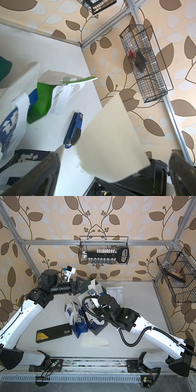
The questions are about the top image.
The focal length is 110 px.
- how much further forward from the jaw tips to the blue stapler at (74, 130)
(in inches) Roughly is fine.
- Around 12 in forward.
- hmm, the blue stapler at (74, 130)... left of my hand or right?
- Left, I think.
